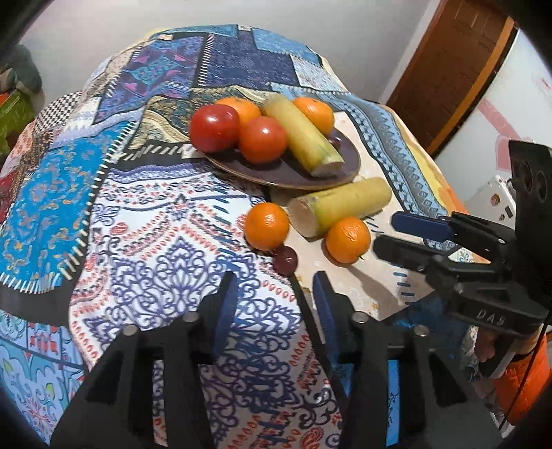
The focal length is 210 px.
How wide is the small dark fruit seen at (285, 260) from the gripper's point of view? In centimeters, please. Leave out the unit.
2

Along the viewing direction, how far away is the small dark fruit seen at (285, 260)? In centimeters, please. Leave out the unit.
14

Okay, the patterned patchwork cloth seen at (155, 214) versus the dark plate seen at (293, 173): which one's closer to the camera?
patterned patchwork cloth

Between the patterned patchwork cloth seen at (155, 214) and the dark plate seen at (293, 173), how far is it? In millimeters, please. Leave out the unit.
138

